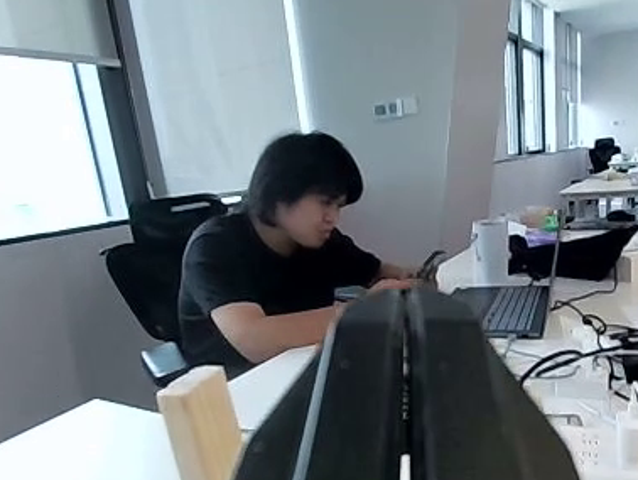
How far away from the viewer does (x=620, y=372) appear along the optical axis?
2.191 feet

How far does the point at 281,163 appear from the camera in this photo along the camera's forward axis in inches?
46.61

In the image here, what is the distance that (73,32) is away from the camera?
6.579ft

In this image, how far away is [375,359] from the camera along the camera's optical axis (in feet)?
0.236

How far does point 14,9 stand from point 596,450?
208.0 cm

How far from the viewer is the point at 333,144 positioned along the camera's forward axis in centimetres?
120.7

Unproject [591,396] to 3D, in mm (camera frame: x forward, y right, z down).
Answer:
(631, 365, 209)

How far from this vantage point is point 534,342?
2.810 ft

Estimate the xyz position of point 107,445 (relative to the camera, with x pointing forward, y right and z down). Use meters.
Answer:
(0.730, -0.288, 0.283)

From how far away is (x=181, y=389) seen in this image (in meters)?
0.295

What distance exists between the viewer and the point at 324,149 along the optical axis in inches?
46.85

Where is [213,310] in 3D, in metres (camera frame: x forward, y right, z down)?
(1.121, -0.221, 0.151)

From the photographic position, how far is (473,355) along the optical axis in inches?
2.77

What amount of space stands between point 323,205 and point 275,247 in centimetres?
16.4

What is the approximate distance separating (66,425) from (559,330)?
0.836m
